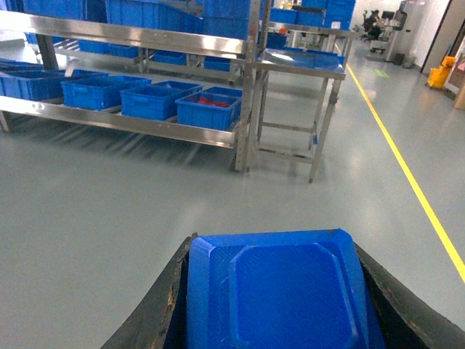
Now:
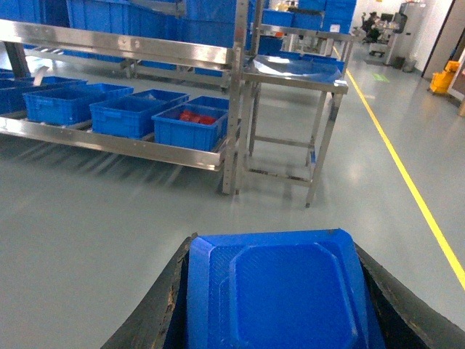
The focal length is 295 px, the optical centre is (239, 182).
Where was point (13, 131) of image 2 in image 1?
[51, 115]
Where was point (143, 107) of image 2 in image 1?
[166, 94]
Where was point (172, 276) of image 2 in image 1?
on the gripper
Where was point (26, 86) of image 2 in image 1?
[58, 76]
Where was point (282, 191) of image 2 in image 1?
[287, 169]
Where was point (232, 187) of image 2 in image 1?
[244, 165]
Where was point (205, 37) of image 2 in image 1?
[220, 32]
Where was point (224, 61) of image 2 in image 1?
[240, 51]
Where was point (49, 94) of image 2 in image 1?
[82, 82]
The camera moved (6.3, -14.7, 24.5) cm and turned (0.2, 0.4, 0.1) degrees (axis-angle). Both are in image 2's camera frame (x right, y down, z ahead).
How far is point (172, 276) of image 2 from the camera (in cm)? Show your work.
Match in image 1: it moves with the camera, so can't triangulate
Depth by eye ≈ 7.1 cm
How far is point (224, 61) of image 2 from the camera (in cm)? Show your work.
Match in image 1: (240, 51)
Lens distortion: small
Without the rotation = (240, 51) rotated by (-0.2, -0.4, -0.1) degrees = (238, 52)
Disparity in x = 238 - 224 = 14 px
Pixels from centre = 238 - 239 = -1 px
Depth = (focal length · move right - pixels from centre · move ahead) / disparity = (295 · 6.3 - (-1) · 24.5) / 14 = (1858.5 - (-24.5)) / 14 = 1883 / 14 = 134.5 cm
